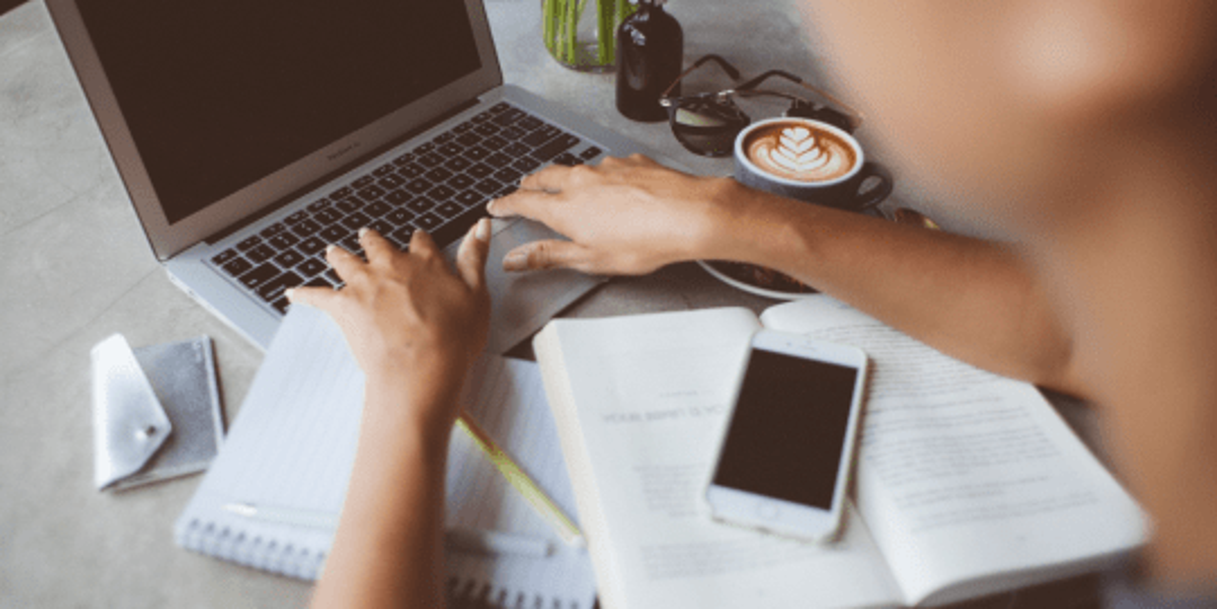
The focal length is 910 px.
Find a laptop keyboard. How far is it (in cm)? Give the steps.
Position in the image: (404, 201)
Opposite edges: (233, 278), (571, 134)
Size in the image = √((571 − 233)² + (278 − 134)²) = 367 px
Physical size ≈ 25.2 cm
Depth = focal length × physical size ÷ size in the image = 910 × 25.2 ÷ 367 = 62.5 cm
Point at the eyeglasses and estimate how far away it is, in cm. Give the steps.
Position in the image: (729, 118)
Opposite edges: (668, 113), (859, 113)
Size in the image = 859 − 668 = 191 px
Physical size ≈ 14.8 cm
Depth = focal length × physical size ÷ size in the image = 910 × 14.8 ÷ 191 = 70.5 cm
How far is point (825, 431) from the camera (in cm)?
45.2
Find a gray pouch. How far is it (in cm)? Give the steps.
Position in the image: (154, 411)
Opposite edges: (131, 486), (174, 343)
Size in the image = √((174 − 131)² + (486 − 343)²) = 149 px
Physical size ≈ 7.9 cm
Depth = focal length × physical size ÷ size in the image = 910 × 7.9 ÷ 149 = 48.2 cm
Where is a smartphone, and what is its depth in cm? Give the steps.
Position in the image: (789, 438)
Opposite edges: (769, 531), (814, 341)
Size in the image = √((814 − 769)² + (531 − 341)²) = 195 px
Physical size ≈ 9.6 cm
Depth = focal length × physical size ÷ size in the image = 910 × 9.6 ÷ 195 = 44.8 cm
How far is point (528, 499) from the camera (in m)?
0.433
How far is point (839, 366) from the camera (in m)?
0.483
